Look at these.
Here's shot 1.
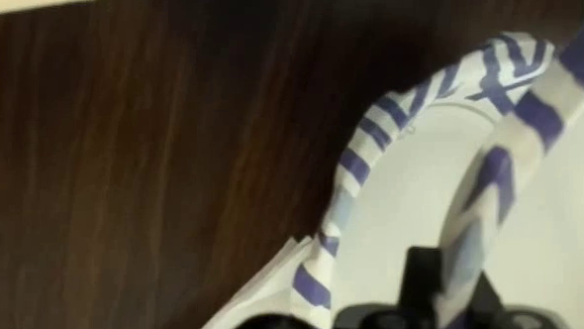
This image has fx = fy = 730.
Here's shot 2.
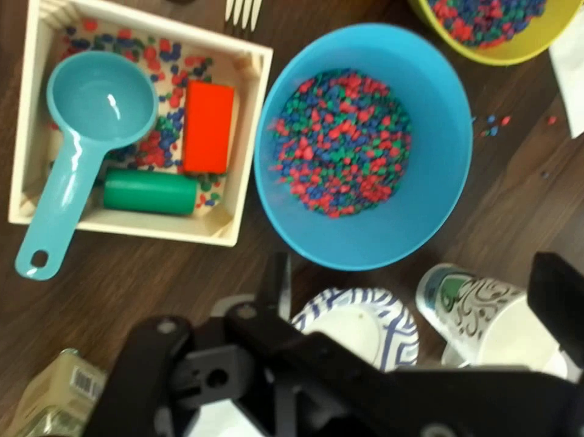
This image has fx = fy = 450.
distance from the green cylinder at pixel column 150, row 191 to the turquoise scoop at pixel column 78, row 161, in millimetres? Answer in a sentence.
The vector from the green cylinder at pixel column 150, row 191 to the turquoise scoop at pixel column 78, row 161 has a length of 55mm.
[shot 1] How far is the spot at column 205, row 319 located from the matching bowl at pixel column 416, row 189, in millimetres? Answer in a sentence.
In the real scene, the spot at column 205, row 319 and the matching bowl at pixel column 416, row 189 are separated by 90mm, point to point.
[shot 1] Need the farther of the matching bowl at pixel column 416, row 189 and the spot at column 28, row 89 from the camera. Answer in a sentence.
Between the matching bowl at pixel column 416, row 189 and the spot at column 28, row 89, the greater distance from the camera belongs to the matching bowl at pixel column 416, row 189.
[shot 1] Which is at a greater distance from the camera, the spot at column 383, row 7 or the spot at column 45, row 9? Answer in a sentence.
Between the spot at column 383, row 7 and the spot at column 45, row 9, the more distant from the lens is the spot at column 383, row 7.
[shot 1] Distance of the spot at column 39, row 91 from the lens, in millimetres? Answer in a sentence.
The camera is separated from the spot at column 39, row 91 by 195mm.
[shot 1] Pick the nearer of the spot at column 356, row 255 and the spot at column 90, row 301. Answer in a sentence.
For the spot at column 356, row 255 versus the spot at column 90, row 301, closer to the camera is the spot at column 90, row 301.
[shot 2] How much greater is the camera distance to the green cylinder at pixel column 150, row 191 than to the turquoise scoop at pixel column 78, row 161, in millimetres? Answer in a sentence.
Relative to the camera, the green cylinder at pixel column 150, row 191 is deeper than the turquoise scoop at pixel column 78, row 161 by 44mm.
